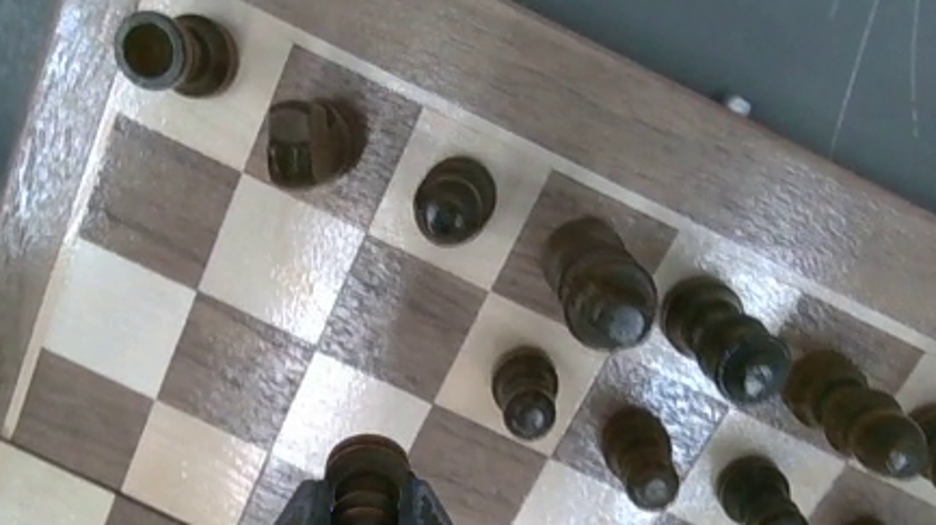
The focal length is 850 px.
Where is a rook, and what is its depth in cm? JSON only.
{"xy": [178, 50], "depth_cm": 15.2}
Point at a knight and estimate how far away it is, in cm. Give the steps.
Position in the image: (310, 139)
Opposite edges: (316, 98), (316, 186)
Size in the image = 186 − 98 = 88 px
Actual size ≈ 1.6 cm
Distance = focal length × actual size / size in the image = 850 × 1.6 / 88 = 15.5 cm
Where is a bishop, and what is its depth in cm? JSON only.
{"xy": [455, 199], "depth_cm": 14.7}
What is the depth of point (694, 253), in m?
0.18
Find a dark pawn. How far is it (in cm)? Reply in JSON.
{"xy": [366, 495], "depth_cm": 14.1}
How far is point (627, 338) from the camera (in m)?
0.14
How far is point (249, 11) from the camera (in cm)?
17.8
